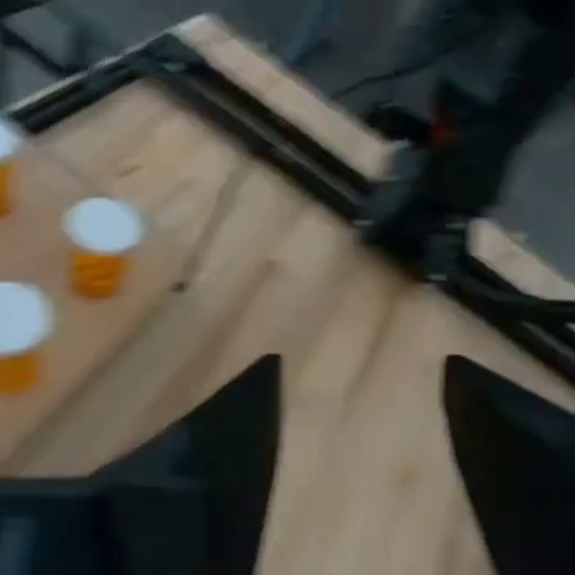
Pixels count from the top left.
- sideways move to the white cap at pixel 0,321: Left: 18.5 centimeters.
- axial distance tip to the white cap at pixel 0,321: 16.0 centimeters.
